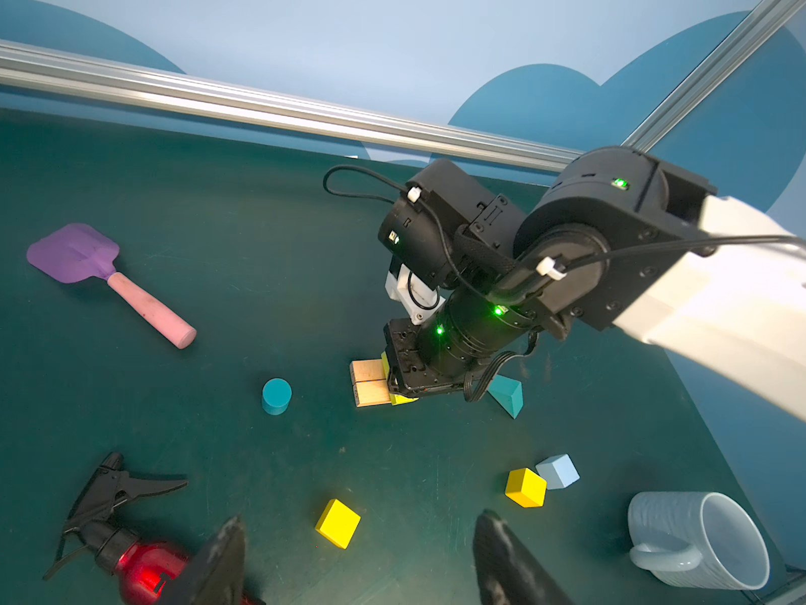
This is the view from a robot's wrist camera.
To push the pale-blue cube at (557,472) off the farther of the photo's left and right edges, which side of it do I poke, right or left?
right
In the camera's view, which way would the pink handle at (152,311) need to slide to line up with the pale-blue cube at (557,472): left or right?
right
